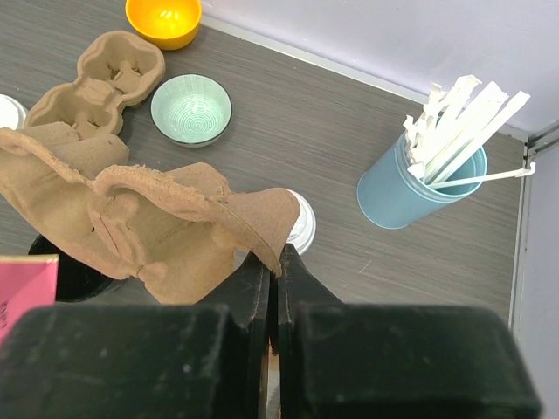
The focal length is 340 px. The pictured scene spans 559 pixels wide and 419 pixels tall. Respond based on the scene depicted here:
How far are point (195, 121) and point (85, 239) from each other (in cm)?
34.0

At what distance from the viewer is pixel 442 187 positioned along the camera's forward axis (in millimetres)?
430

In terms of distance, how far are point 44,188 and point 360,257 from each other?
0.421 m

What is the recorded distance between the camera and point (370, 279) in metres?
0.504

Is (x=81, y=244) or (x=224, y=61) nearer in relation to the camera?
(x=81, y=244)

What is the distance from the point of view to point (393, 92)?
1.999 feet

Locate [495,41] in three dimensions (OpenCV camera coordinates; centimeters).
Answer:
(32.0, -25.0, 50.3)

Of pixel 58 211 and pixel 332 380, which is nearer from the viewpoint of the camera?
pixel 332 380

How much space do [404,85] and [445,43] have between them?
0.326 feet

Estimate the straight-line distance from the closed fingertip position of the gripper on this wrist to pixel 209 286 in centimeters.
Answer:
5.0

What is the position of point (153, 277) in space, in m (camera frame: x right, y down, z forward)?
(-0.066, 0.035, 0.177)

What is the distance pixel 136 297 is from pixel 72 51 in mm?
403

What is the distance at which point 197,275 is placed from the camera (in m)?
0.177

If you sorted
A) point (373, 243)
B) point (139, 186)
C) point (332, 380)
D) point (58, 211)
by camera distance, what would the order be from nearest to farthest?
point (332, 380) < point (139, 186) < point (58, 211) < point (373, 243)

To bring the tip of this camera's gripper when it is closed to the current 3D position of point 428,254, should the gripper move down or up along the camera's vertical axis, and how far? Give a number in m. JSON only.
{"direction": "down", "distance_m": 0.052}

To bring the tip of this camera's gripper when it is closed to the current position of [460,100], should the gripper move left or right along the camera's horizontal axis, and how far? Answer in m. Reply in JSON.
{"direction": "right", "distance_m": 0.203}

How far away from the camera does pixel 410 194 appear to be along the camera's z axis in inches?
16.26

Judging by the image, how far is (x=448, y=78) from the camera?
58.9 centimetres

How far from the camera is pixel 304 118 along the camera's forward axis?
56.5 cm

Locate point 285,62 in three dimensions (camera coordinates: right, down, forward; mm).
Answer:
(7, -255, 592)

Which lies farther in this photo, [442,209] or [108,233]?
[442,209]

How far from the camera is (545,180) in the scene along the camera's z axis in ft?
1.915

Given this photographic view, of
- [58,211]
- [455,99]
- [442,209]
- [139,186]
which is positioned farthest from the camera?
[442,209]

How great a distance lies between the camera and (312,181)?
21.06 inches

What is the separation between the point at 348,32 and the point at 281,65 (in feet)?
0.400

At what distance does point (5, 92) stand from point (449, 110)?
0.615m

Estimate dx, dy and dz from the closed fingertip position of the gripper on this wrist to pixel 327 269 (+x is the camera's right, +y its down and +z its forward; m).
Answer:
(0.071, 0.070, 0.349)
